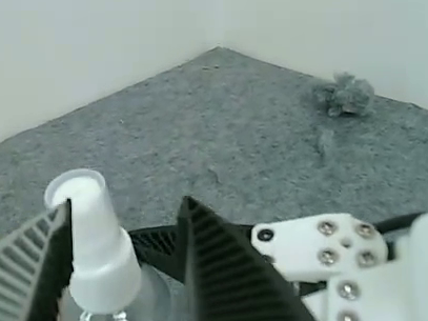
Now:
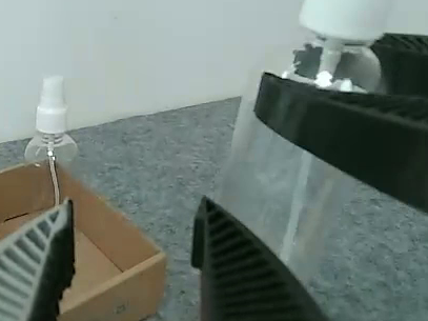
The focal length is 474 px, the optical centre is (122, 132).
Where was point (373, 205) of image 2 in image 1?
[262, 177]
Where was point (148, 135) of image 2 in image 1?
[39, 150]
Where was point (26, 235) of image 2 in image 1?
on the gripper
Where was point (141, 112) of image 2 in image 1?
[29, 125]
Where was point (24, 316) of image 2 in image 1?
on the gripper
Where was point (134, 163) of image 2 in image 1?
[27, 185]
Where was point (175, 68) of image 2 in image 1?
[54, 75]
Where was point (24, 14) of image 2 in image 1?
out of view
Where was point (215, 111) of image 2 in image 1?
[103, 109]
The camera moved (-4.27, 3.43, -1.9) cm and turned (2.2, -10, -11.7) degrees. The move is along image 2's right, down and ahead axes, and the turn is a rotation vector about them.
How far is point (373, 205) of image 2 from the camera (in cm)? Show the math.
In image 1: (262, 177)
Lens distortion: small
Corrected for the turn = (262, 177) rotated by (-2.2, 10, 11.7) degrees = (343, 238)
Disparity in y = 238 - 205 = 33 px
Pixels from centre = 238 - 132 = 106 px
Depth = (focal length * move down - pixels from centre * move ahead) / disparity = (474 * 3.43 - 106 * (-1.9)) / 33 = (1625.82 - (-201.4)) / 33 = 1827.22 / 33 = 55.4 cm
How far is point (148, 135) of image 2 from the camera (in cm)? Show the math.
In image 1: (39, 150)
Lens distortion: small
Corrected for the turn = (39, 150) rotated by (-2.2, 10, 11.7) degrees = (118, 159)
Disparity in x = 118 - 148 = -30 px
Pixels from centre = 118 - 122 = -4 px
Depth = (focal length * move right - pixels from centre * move ahead) / disparity = (474 * (-4.27) - (-4) * (-1.9)) / (-30) = (-2023.98 - 7.6) / (-30) = -2031.58 / (-30) = 67.7 cm
